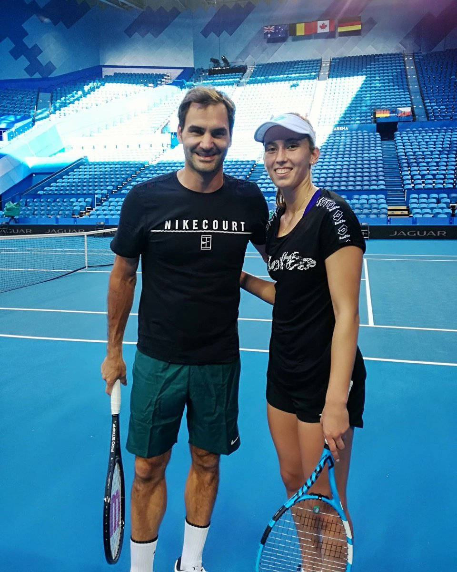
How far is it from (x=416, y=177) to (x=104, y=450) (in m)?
17.8

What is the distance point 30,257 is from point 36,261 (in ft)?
3.12

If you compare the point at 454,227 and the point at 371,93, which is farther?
the point at 371,93

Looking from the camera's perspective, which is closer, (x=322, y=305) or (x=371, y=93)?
(x=322, y=305)

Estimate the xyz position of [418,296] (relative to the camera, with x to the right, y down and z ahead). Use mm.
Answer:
(3213, 173, 7883)

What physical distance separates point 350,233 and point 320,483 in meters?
0.97

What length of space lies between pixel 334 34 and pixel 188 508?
32946 mm

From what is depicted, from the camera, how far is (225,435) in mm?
2158

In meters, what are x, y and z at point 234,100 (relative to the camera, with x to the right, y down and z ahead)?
(0.40, -11.45, 28.75)

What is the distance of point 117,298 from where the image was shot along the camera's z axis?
2.16 meters

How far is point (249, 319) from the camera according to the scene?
6.75 metres

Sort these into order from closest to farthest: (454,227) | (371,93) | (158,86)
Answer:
(454,227) → (371,93) → (158,86)

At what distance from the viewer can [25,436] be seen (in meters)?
3.56

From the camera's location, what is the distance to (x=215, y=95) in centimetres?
197

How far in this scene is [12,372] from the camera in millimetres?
4781

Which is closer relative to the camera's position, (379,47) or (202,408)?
(202,408)

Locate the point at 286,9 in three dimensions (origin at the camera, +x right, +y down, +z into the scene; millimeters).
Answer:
(3782, -17893, 30188)

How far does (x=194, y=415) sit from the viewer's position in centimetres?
216

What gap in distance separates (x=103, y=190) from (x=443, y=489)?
67.4ft

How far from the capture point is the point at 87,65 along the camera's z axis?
104ft

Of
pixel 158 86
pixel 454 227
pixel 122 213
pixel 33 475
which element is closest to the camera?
pixel 122 213

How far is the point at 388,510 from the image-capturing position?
8.94ft

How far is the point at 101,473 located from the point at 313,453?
1.80 meters
